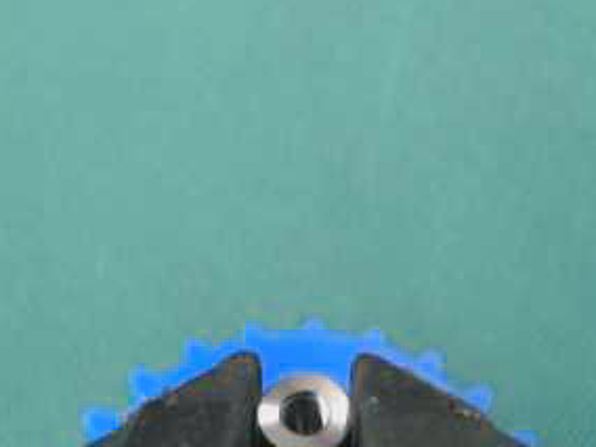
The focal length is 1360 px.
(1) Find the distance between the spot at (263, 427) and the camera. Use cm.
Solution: 13.8
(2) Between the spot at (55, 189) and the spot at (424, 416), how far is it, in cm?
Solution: 15.1
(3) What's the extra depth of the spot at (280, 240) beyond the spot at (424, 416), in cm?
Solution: 13.1
